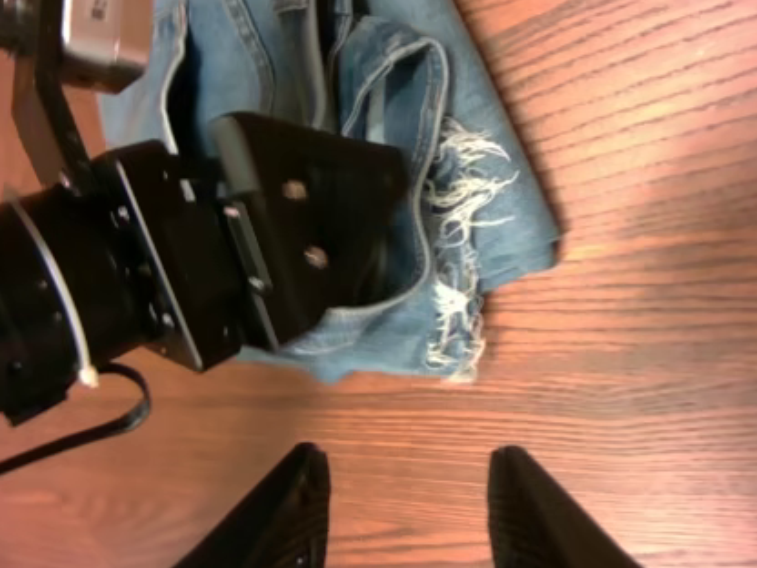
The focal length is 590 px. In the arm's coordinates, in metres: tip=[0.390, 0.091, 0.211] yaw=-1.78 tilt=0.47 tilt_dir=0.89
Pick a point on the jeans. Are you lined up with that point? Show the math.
Jeans: at (312, 35)
Where the gripper would land: (592, 244)
Error right in the image: about -0.137 m
Error up in the image: about 0.100 m
Image right, in the arm's axes = (cos(yaw), sin(yaw)) = (cos(-1.78), sin(-1.78)) = (-0.208, -0.978)
Image up, in the arm's axes = (-sin(yaw), cos(yaw)) = (0.978, -0.208)
Move = error right * image right + error up * image up = -0.137 * (-0.208, -0.978) + 0.100 * (0.978, -0.208) = (0.126, 0.113) m
Goal = tip + move = (0.390, 0.091) + (0.126, 0.113) = (0.516, 0.204) m
Length of the move = sqrt(0.126^2 + 0.113^2) = 0.169 m
Lined up (within 0.02 m)? 0.169 >= 0.02, so no
